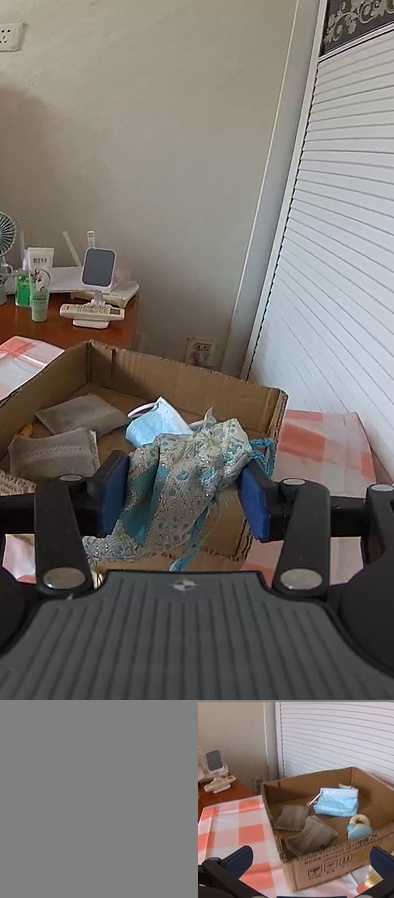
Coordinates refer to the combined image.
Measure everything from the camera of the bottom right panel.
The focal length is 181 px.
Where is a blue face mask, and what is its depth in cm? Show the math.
Pixel: (336, 801)
Opposite edges: (335, 816), (336, 788)
Size in the image = √((336 - 335)² + (816 - 788)²) = 28 px
True size ≈ 5.9 cm
Depth = focal length · true size / size in the image = 181 · 5.9 / 28 = 38.1 cm
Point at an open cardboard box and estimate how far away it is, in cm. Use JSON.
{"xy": [325, 861], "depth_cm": 23.3}
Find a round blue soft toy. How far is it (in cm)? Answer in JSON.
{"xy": [358, 831], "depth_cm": 28.2}
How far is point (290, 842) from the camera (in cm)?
29.1
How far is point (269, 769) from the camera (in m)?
1.072
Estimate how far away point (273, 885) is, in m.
0.262
